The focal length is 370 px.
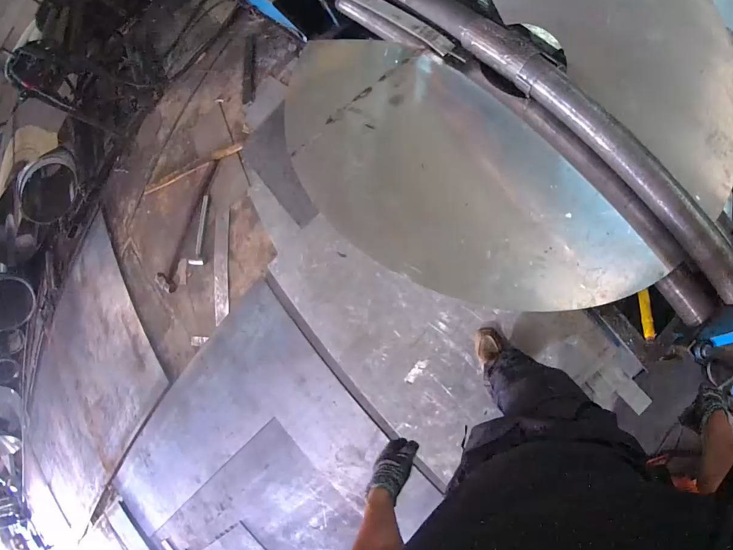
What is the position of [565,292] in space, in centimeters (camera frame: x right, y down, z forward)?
(56.3, 5.0, 94.8)

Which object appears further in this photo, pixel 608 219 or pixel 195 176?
pixel 195 176

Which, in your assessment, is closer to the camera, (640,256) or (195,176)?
(640,256)

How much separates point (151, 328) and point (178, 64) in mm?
1810

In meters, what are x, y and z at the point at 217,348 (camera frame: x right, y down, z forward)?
(-0.757, 0.353, 1.721)

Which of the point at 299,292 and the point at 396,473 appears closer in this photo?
the point at 396,473

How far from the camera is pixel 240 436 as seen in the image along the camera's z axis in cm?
161.9

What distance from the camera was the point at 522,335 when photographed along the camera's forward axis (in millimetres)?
1289

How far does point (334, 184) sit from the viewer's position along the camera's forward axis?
1.20 m

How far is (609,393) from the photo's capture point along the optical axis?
117.0 cm

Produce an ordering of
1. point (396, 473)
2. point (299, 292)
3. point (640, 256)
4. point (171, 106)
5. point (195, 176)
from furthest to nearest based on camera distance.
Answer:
point (171, 106), point (195, 176), point (299, 292), point (640, 256), point (396, 473)

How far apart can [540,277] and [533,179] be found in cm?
31.6

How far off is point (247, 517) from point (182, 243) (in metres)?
1.50

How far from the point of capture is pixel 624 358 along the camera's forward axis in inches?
45.33

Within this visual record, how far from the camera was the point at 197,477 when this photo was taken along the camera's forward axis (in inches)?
67.39

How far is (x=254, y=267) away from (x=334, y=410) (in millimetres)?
742

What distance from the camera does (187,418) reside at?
1.77 metres

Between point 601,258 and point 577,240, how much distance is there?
0.09 meters

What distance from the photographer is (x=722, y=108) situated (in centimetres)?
72.8

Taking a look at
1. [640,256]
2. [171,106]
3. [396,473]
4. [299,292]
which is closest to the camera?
[396,473]

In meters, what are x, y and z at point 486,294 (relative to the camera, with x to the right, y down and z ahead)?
(0.338, 0.055, 1.009)

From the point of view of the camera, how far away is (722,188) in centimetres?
78.9

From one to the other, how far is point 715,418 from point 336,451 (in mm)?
1388
